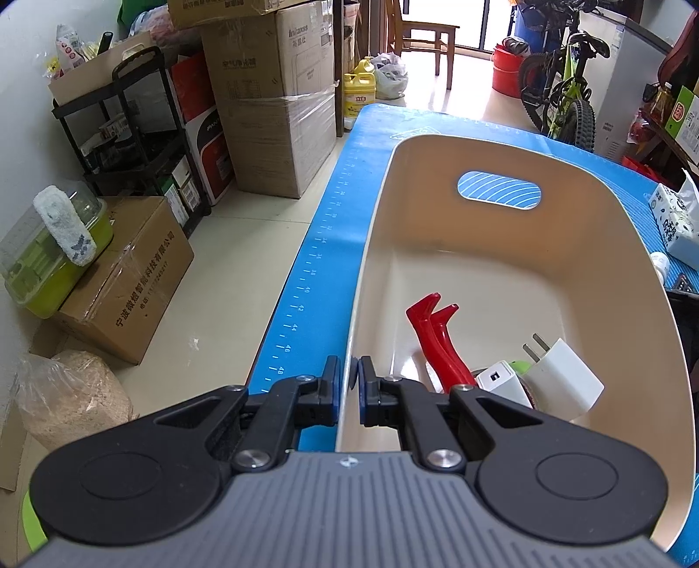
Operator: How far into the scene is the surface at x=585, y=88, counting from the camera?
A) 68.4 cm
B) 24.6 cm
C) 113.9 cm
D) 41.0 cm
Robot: A
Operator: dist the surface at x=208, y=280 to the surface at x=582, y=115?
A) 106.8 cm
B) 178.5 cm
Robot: A
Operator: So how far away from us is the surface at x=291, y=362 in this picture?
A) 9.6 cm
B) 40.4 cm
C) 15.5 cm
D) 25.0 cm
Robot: D
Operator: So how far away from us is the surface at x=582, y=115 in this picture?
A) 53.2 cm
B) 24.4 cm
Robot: A
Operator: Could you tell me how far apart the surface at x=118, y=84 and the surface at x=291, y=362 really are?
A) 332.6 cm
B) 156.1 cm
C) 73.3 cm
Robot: C
